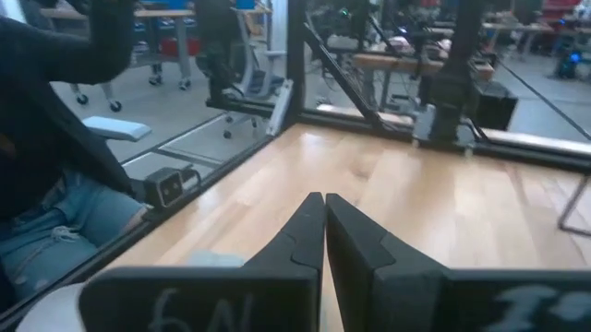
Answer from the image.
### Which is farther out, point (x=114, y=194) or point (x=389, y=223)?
point (x=114, y=194)

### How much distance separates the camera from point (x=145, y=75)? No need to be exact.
approx. 4687 mm

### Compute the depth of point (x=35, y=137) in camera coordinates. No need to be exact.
approx. 491 mm

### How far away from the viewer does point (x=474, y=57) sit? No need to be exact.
approx. 627 mm

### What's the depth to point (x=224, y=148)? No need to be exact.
approx. 2585 mm

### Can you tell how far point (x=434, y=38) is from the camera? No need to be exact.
approx. 1928 mm

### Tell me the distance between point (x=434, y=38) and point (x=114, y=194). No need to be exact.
approx. 2052 mm

